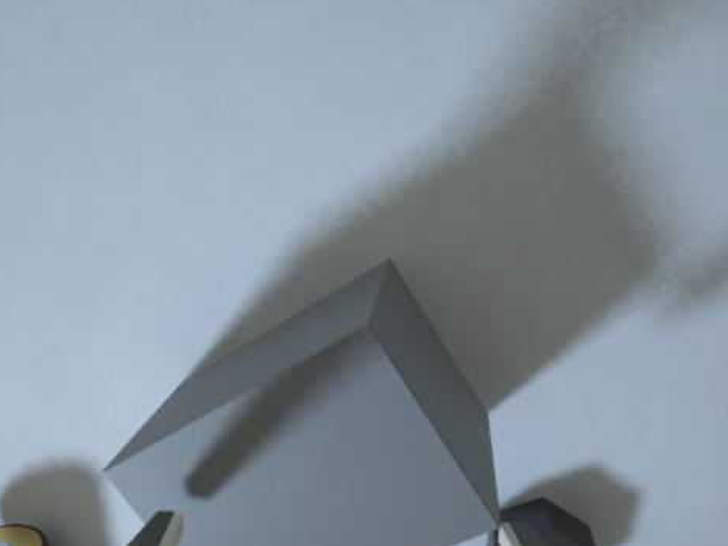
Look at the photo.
Input: In this image, how far are the gripper's fingertips from the block?
A: 2.9cm
B: 1.8cm
C: 4.8cm
Output: B
Input: what correction lines the end effector up with the nut? horizontal and vertical
A: right: 5.5cm and down: 1.7cm
B: left: 5.5cm and down: 1.7cm
Output: A
Input: Using the camera on my hand, how far up or down is pixel (563, 36) from where I point?
A: up: 9.9cm
B: down: 9.9cm
Output: A
